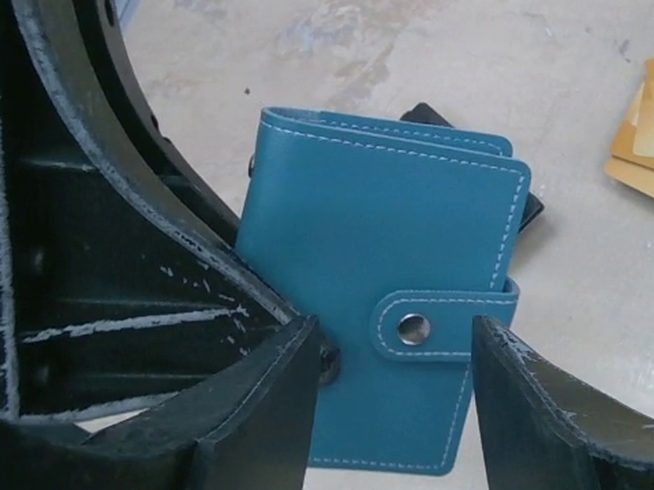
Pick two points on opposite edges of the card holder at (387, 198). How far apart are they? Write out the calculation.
Real size ≈ 10.5 cm
Edges: (358, 468), (391, 121)
Size in pixels = √((391 − 358)² + (468 − 121)²) = 349 px
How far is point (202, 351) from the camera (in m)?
0.156
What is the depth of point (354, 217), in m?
0.160
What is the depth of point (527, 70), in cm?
41.2
